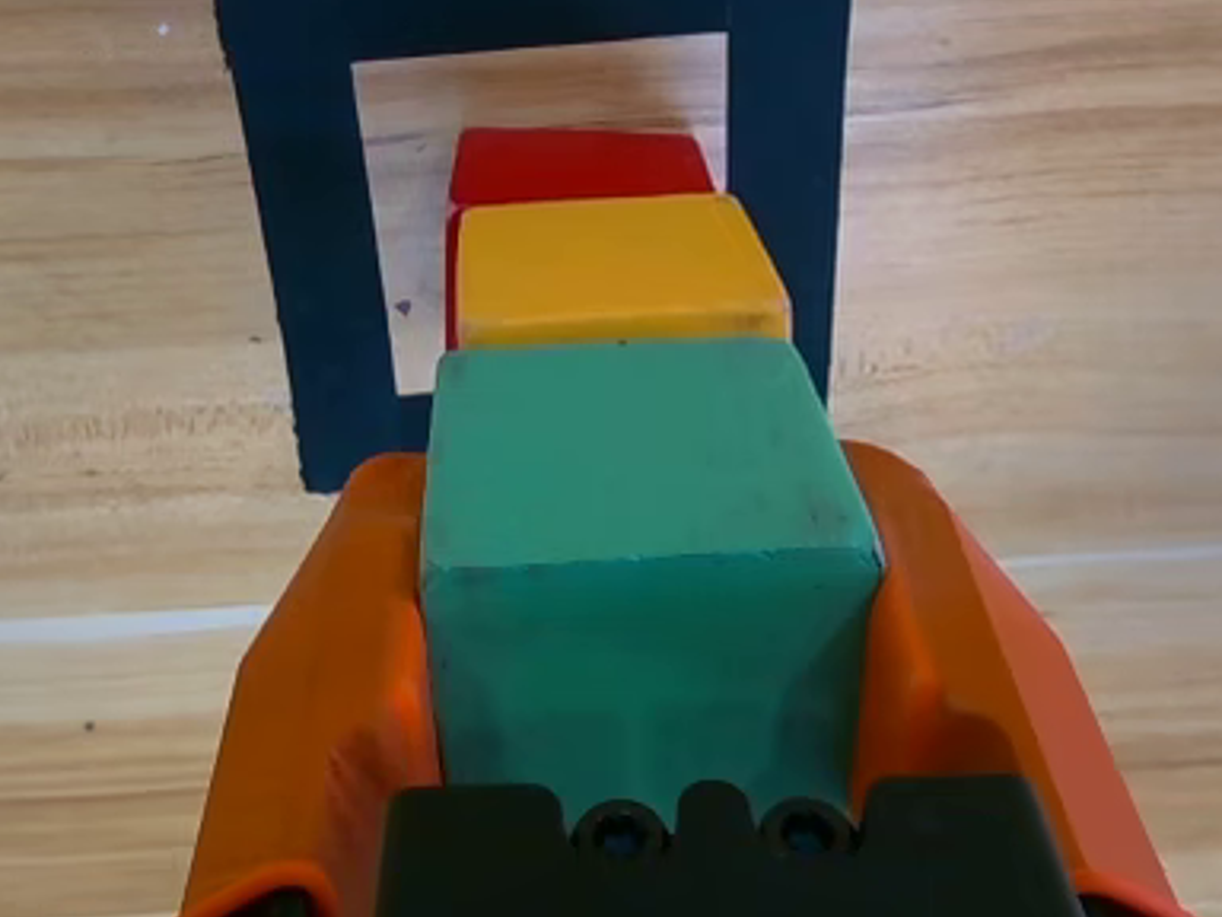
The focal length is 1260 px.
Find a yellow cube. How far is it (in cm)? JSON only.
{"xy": [618, 272], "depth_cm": 15.2}
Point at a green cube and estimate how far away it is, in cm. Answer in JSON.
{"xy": [638, 577], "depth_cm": 10.9}
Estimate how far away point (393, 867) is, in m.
0.075
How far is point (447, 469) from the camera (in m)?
0.120
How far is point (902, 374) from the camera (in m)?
0.237
